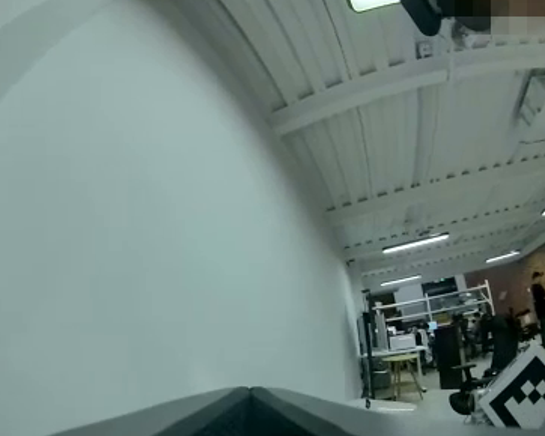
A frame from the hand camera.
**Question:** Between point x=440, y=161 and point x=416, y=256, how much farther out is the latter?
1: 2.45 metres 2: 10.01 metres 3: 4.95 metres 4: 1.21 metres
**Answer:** 1: 2.45 metres

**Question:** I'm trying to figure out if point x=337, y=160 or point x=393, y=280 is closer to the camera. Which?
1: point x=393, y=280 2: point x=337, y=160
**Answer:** 2: point x=337, y=160

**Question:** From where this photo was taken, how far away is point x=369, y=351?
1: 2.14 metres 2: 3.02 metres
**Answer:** 2: 3.02 metres

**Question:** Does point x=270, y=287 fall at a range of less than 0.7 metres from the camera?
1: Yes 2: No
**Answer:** 2: No

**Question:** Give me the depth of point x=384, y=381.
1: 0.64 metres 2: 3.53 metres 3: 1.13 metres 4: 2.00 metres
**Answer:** 2: 3.53 metres

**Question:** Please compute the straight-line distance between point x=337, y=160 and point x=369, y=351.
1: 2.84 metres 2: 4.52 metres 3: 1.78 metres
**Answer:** 1: 2.84 metres

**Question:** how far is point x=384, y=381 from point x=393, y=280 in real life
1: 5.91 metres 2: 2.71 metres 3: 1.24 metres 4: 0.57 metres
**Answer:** 2: 2.71 metres

